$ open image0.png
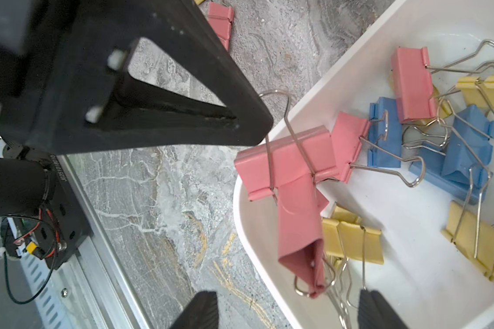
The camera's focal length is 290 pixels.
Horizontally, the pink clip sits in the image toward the right.
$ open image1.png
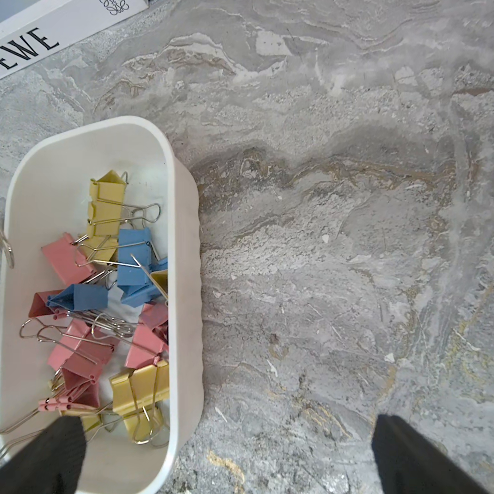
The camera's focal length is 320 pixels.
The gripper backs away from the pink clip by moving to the right.
